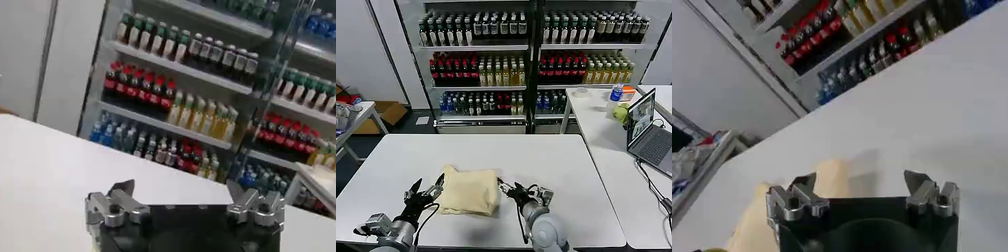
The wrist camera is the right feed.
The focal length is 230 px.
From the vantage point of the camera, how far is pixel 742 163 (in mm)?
724

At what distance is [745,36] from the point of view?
1.290 meters

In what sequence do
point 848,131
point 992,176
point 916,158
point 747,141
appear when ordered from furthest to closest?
point 747,141, point 848,131, point 916,158, point 992,176

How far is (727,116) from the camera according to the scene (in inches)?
101.69

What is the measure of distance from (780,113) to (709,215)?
188.0cm

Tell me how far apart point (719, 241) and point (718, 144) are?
91.0cm

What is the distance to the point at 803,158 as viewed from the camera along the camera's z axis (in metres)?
0.485

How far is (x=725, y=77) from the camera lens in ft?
7.478

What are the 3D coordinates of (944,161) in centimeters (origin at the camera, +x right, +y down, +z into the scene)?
(12.0, 4.0, 25.0)

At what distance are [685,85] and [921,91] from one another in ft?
8.829

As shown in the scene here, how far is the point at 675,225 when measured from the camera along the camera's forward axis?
947 mm

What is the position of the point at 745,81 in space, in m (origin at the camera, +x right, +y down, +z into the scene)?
(-0.912, -0.426, 2.264)

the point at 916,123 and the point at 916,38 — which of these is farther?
the point at 916,38

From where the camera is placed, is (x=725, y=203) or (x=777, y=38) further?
(x=777, y=38)

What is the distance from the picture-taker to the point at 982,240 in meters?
0.174

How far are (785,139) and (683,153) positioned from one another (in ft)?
2.734

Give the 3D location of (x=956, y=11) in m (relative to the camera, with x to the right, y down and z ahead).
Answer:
(0.529, -0.517, 0.998)

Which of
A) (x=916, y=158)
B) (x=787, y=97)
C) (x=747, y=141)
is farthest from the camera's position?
(x=747, y=141)

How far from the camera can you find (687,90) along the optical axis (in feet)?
8.063

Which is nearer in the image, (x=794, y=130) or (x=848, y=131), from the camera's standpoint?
(x=848, y=131)

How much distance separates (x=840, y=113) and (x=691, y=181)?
900 mm

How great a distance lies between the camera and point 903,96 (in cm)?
39.8

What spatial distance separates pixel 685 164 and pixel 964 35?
120.9cm
